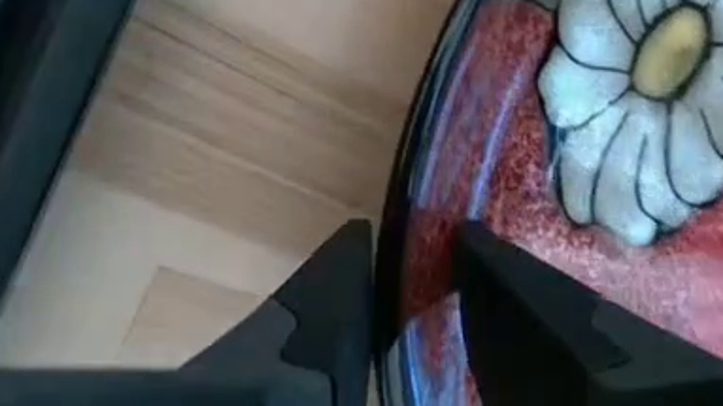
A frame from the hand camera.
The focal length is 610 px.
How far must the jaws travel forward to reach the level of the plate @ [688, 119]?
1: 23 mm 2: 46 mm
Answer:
1: 23 mm
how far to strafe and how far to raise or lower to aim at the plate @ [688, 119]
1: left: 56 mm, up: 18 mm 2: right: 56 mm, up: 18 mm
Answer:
2: right: 56 mm, up: 18 mm
